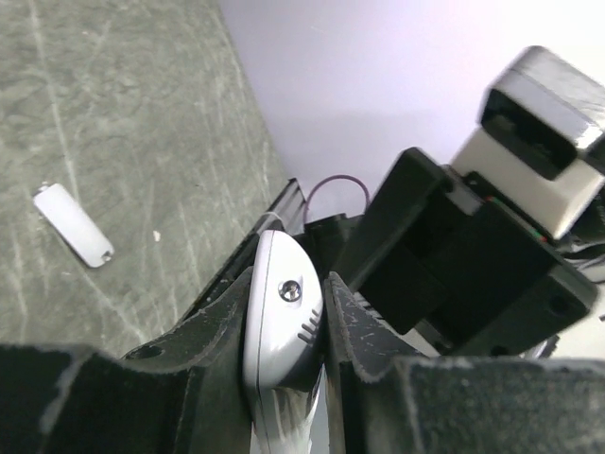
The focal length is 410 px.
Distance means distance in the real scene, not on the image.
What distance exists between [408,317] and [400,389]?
0.185m

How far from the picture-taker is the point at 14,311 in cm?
23.0

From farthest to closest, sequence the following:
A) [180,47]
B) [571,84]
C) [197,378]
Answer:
[180,47]
[571,84]
[197,378]

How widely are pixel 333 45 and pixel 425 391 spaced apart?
0.742 meters

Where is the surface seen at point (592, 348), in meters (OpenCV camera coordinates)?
(0.724, 0.303, 0.989)

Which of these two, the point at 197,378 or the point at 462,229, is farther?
the point at 462,229

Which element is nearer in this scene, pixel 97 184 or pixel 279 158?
pixel 97 184

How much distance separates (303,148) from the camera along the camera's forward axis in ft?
2.553

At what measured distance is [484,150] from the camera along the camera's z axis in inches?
7.09

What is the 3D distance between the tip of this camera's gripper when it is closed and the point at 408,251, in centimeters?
7.8

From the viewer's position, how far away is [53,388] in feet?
0.112

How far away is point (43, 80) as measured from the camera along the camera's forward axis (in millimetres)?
294

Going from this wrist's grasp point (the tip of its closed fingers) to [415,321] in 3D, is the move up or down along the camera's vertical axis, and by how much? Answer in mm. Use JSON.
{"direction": "down", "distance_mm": 30}

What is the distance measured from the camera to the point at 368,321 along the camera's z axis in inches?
3.83

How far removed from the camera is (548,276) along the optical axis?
16.1 centimetres

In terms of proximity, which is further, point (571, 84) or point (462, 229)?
point (462, 229)

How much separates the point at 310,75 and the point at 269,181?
20.9 cm

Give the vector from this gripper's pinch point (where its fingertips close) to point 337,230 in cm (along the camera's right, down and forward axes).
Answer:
(4.4, -1.4, 34.0)

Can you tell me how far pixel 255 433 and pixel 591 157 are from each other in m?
0.148

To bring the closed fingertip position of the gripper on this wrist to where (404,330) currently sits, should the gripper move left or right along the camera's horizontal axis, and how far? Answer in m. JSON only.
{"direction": "right", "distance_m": 0.056}

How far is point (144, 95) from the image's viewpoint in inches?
16.02

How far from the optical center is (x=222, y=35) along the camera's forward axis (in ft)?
2.172

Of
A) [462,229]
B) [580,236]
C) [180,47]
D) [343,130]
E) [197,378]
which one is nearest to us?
[197,378]

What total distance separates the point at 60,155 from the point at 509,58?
668 mm

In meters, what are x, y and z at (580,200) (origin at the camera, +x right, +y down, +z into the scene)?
(0.114, -0.011, 0.163)

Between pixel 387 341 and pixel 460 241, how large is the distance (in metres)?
0.122

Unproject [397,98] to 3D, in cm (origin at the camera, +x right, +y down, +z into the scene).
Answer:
(16.7, -22.5, 71.2)
